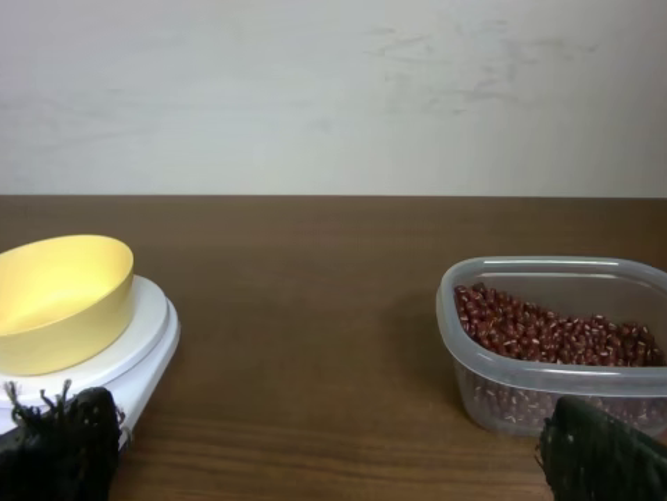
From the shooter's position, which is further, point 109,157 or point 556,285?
point 109,157

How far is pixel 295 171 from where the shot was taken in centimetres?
61.9

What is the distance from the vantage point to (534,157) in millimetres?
579

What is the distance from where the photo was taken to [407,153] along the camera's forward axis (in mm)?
593

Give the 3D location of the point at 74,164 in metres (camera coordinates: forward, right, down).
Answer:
(0.645, -0.371, -0.123)

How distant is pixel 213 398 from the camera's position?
0.320m

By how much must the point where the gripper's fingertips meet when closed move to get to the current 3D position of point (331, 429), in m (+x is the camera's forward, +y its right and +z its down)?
(0.199, -0.002, 0.082)

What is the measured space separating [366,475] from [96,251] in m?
0.259

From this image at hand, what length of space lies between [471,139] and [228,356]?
40.8 centimetres

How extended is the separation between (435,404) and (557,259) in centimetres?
13.6

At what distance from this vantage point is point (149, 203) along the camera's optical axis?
62.8 cm

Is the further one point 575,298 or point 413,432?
point 575,298

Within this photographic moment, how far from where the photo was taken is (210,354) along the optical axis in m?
0.361

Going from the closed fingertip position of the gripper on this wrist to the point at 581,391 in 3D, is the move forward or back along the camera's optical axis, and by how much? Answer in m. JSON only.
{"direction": "forward", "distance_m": 0.134}

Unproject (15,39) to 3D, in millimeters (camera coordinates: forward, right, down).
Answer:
(567, -401, -266)

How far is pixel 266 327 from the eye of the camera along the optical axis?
0.387 metres

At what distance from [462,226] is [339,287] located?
0.626ft

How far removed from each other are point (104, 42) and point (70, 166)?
0.188 m

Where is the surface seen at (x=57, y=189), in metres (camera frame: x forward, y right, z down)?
(0.666, -0.408, -0.090)

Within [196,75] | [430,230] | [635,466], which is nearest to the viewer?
[635,466]

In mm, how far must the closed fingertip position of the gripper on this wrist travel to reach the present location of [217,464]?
216

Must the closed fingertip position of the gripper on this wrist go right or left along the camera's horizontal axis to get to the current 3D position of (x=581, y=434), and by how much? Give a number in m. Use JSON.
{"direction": "right", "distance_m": 0.046}

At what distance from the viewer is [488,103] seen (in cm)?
55.3

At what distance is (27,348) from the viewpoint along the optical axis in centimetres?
26.9

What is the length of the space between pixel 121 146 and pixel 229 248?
0.253 m

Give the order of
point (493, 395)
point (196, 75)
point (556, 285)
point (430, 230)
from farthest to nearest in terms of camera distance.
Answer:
point (196, 75), point (430, 230), point (556, 285), point (493, 395)
